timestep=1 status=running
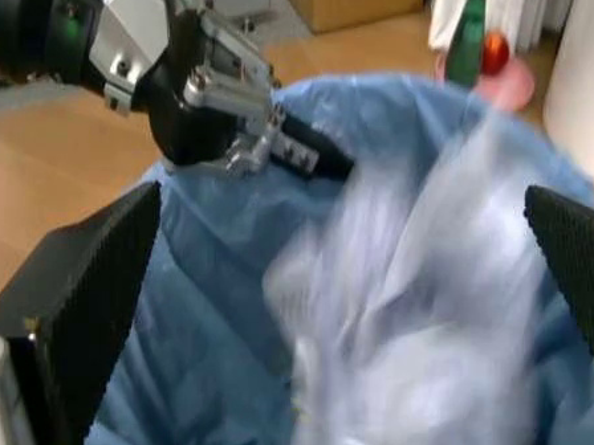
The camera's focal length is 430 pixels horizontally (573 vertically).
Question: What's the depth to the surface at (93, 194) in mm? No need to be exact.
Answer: ~788 mm

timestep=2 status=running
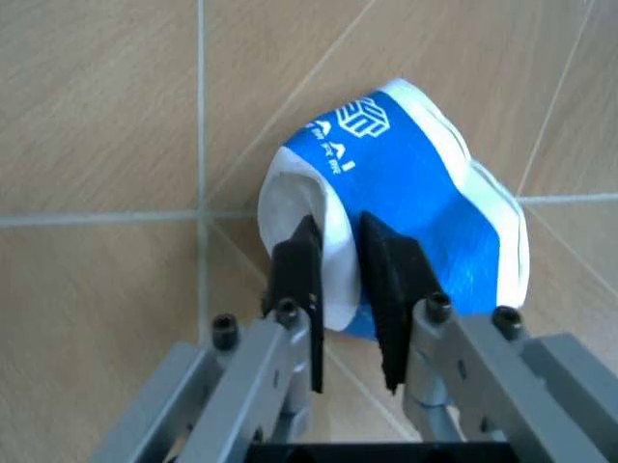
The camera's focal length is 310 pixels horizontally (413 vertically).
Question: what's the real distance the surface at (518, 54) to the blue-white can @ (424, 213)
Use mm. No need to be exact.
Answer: ~197 mm

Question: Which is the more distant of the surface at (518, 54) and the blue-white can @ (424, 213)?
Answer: the surface at (518, 54)

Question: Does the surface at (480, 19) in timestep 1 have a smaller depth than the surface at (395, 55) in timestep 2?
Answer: nope

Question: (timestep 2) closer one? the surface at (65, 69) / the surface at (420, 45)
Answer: the surface at (65, 69)

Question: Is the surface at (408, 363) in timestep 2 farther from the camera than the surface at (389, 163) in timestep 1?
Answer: nope

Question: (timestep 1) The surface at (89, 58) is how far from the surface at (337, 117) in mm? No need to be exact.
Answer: ~124 mm

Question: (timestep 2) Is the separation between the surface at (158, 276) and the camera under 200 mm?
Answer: yep

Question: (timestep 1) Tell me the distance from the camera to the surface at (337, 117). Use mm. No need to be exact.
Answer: ~235 mm

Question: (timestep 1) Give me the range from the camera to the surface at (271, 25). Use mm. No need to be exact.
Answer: ~1128 mm

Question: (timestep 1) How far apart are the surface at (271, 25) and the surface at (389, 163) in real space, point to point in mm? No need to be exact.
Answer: ~964 mm

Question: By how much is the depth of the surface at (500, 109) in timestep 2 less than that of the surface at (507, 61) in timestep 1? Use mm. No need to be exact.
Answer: 733 mm

